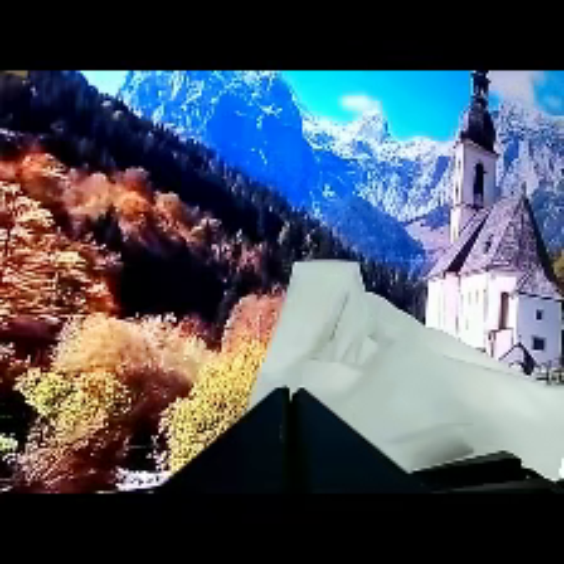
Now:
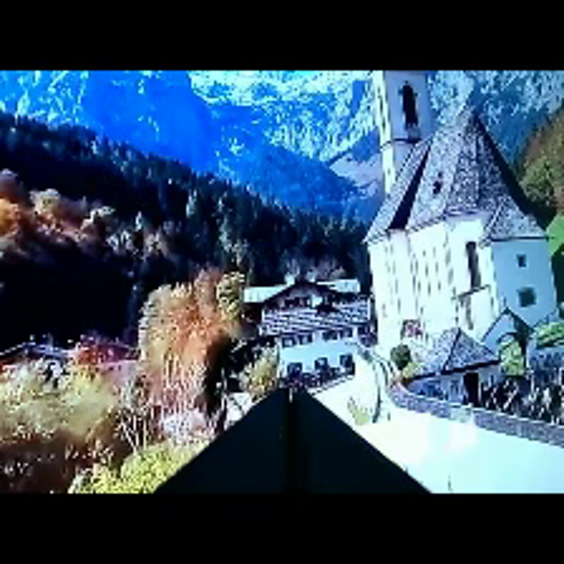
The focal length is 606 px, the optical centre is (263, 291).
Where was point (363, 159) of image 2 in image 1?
[434, 228]
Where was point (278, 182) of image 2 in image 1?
[358, 231]
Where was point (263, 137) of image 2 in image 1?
[353, 188]
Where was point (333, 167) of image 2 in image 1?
[408, 228]
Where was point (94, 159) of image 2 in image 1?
[210, 176]
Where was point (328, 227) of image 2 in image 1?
[394, 279]
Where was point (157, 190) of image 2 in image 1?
[258, 213]
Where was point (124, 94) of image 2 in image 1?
[244, 125]
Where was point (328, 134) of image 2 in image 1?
[409, 198]
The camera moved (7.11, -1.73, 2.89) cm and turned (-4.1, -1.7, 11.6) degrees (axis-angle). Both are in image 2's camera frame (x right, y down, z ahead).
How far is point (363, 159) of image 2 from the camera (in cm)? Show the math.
In image 1: (434, 228)
Lens distortion: small
Corrected for the turn = (434, 228) rotated by (4.1, 1.7, -11.6) degrees = (435, 148)
Shift in x = 435 - 363 = 72 px
Pixels from centre = 435 - 263 = 172 px
Depth = (focal length · move right - pixels from centre · move ahead) / shift = (606 · 7.11 - 172 · 2.89) / 72 = (4308.66 - 497.08) / 72 = 3811.58 / 72 = 52.9 cm
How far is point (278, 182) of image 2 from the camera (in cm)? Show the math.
In image 1: (358, 231)
Lens distortion: small
Corrected for the turn = (358, 231) rotated by (4.1, 1.7, -11.6) degrees = (359, 167)
Shift in x = 359 - 278 = 81 px
Pixels from centre = 359 - 263 = 96 px
Depth = (focal length · move right - pixels from centre · move ahead) / shift = (606 · 7.11 - 96 · 2.89) / 81 = (4308.66 - 277.44) / 81 = 4031.22 / 81 = 49.8 cm
